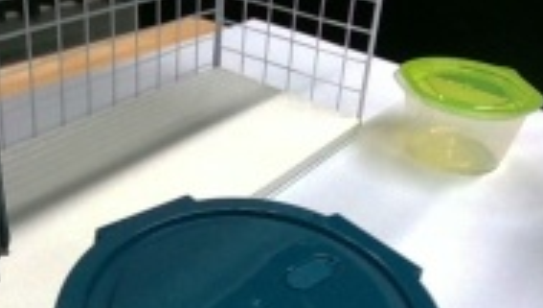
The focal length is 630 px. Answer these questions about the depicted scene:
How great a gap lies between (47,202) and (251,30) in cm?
42.3

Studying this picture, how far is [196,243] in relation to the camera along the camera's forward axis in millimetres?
271

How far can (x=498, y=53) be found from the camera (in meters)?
1.261

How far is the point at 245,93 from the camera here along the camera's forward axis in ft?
1.770

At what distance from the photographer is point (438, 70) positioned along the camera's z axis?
51.1 cm

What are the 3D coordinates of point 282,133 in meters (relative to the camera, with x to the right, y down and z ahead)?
(0.008, -0.016, 0.484)

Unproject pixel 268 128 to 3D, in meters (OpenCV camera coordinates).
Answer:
(-0.003, -0.021, 0.491)

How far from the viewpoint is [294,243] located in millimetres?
277

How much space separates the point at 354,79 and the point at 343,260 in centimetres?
38.7

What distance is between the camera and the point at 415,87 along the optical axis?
0.474 meters

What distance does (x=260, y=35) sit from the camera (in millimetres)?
732

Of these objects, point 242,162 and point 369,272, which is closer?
point 369,272

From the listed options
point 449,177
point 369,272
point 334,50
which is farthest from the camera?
point 334,50

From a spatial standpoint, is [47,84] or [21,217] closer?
[21,217]

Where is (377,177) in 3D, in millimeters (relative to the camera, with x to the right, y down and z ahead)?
(78, 16, 472)

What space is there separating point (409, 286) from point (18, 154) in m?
0.281

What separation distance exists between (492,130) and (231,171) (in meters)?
0.195

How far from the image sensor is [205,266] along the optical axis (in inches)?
10.20

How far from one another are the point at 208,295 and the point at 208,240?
0.034 meters

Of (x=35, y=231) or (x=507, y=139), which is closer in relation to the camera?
(x=35, y=231)

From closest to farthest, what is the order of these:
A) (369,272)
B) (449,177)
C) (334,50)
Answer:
1. (369,272)
2. (449,177)
3. (334,50)

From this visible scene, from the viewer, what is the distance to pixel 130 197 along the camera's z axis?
1.276 ft

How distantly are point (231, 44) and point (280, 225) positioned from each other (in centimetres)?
43.9
